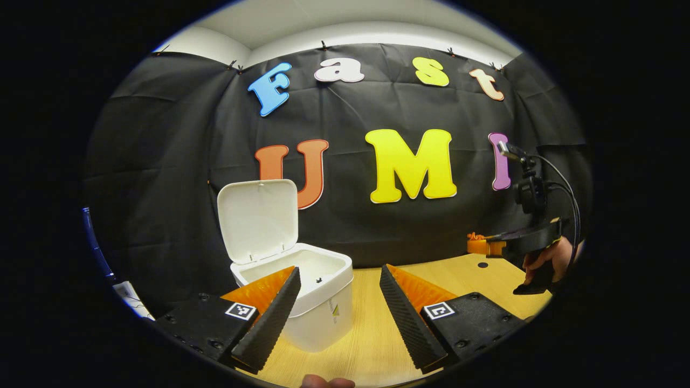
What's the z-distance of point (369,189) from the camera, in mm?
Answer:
Point (369,189) has a depth from the camera of 621 millimeters.
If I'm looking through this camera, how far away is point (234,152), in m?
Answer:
From the lens, point (234,152) is about 0.648 meters away.
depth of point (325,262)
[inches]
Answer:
From the lens, point (325,262) is about 14.9 inches away.
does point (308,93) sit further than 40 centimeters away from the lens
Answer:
Yes.
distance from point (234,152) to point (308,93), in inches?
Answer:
As the crow flies, point (234,152) to point (308,93) is 17.7 inches.
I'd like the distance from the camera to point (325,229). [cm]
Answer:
Point (325,229) lies at roughly 66.4 centimeters from the camera.
